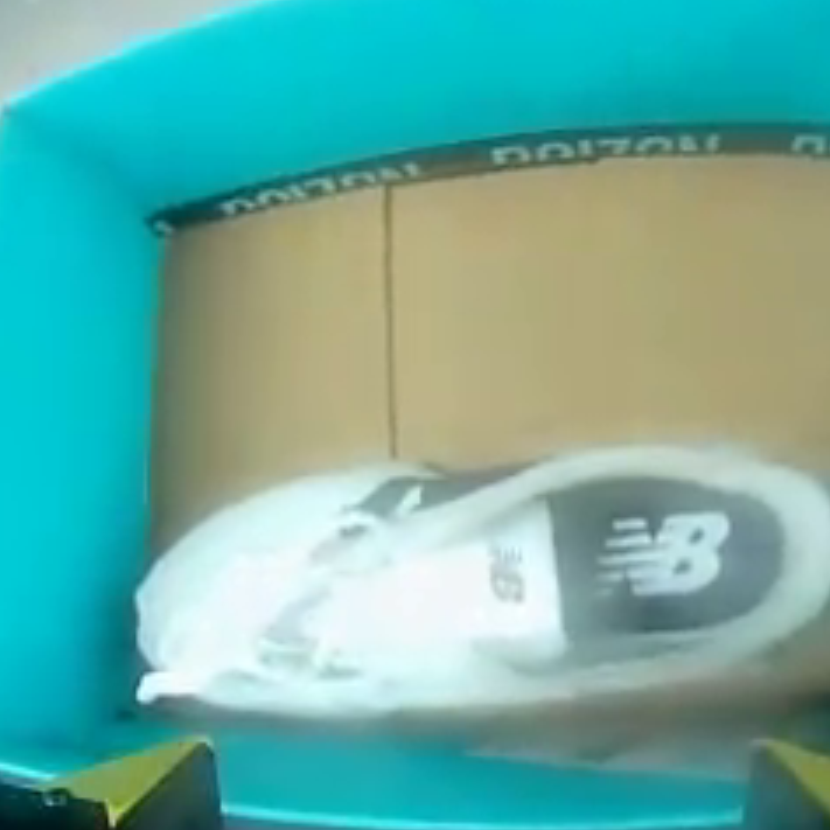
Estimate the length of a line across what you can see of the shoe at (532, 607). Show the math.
Physical size: about 7.9 cm
Edges: (521, 466), (540, 703)
Size in pixels = sqrt((540 - 521)^2 + (703 - 466)^2) = 238 px
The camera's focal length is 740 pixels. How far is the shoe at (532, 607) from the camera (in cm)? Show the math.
Distance from the camera = focal length * physical size / size in pixels = 740 * 7.9 / 238 = 24.6 cm
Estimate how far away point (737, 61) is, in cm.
27.3
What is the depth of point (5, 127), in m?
0.25
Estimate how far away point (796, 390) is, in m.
0.32
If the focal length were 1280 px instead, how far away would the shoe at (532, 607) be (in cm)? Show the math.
Distance from the camera = focal length * physical size / size in pixels = 1280 * 7.9 / 238 = 42.5 cm
